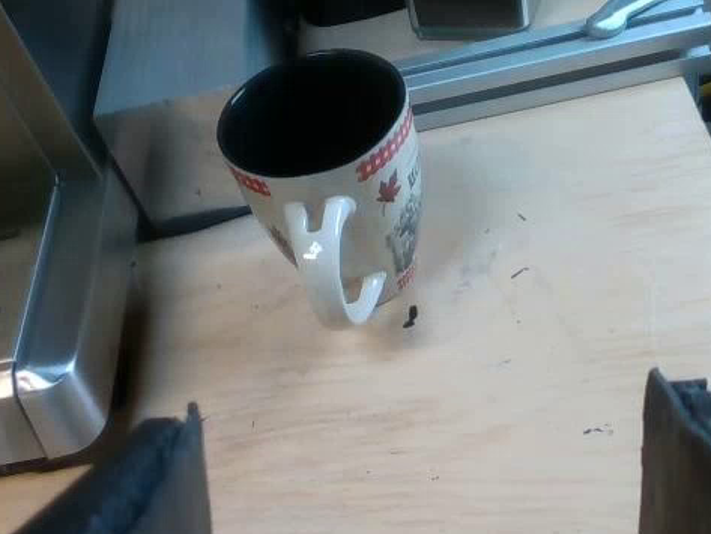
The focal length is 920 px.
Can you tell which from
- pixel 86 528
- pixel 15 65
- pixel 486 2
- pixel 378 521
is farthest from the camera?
pixel 486 2

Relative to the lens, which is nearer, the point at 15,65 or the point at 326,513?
the point at 326,513

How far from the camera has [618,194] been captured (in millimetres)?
462

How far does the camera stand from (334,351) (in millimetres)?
433

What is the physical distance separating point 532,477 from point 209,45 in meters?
0.276

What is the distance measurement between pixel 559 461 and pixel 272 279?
180 millimetres

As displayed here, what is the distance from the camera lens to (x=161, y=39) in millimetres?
500

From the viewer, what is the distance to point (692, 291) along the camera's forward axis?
1.348 ft

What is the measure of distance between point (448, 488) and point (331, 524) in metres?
0.049

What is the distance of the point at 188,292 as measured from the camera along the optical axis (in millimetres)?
482

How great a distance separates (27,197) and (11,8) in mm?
92

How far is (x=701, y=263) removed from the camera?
42.0 cm

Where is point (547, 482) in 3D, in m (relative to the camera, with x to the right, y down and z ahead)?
(0.077, 0.086, 0.362)

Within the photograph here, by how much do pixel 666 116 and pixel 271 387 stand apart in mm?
257

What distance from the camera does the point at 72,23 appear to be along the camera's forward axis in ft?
1.614

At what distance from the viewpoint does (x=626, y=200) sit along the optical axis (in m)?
0.458

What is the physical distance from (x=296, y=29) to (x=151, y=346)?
0.263 metres

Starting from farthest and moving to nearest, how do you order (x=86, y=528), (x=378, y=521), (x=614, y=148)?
(x=614, y=148), (x=378, y=521), (x=86, y=528)

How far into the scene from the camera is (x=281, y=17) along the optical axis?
0.594 metres

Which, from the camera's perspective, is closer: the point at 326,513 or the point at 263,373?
the point at 326,513

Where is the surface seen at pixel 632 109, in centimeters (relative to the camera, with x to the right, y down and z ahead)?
(15.3, -8.7, 50.4)

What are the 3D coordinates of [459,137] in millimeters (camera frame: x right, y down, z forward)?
(59, -74, 521)

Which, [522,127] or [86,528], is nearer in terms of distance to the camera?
[86,528]
